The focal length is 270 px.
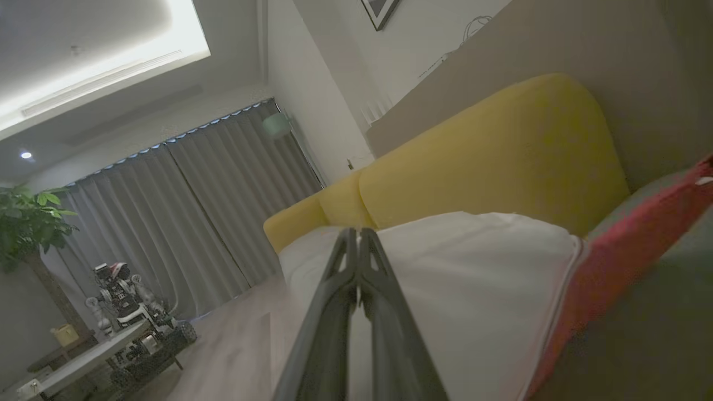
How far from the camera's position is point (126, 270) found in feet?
7.995

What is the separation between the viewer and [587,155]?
57.4 centimetres

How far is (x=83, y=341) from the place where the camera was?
2022 mm

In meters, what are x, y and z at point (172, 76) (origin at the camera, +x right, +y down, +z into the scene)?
(-1.903, -1.217, 2.813)

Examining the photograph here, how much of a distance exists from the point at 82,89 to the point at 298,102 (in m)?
1.979

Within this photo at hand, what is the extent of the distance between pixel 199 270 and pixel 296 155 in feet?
6.012

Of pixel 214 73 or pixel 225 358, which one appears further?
pixel 214 73

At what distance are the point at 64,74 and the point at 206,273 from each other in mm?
2365

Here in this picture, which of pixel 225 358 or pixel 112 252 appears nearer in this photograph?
pixel 225 358

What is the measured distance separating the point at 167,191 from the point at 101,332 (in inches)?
64.05

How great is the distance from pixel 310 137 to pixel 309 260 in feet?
6.983

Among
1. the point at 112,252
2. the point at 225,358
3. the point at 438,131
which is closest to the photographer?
the point at 438,131

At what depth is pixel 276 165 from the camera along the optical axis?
11.732ft

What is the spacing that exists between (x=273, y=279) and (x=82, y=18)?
2862mm

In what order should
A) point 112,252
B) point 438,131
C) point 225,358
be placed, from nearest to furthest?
point 438,131
point 225,358
point 112,252

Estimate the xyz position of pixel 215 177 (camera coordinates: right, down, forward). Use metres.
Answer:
(-1.707, -0.179, 3.371)

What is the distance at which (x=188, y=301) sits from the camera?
124.22 inches

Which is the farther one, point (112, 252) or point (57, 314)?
point (112, 252)

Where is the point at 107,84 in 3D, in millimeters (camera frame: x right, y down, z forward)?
(-2279, -1003, 2436)

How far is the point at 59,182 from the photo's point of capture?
2.868m

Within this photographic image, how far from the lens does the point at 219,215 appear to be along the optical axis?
3338 millimetres

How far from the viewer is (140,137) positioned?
3135 mm

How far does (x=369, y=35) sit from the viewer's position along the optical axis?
71.68 inches
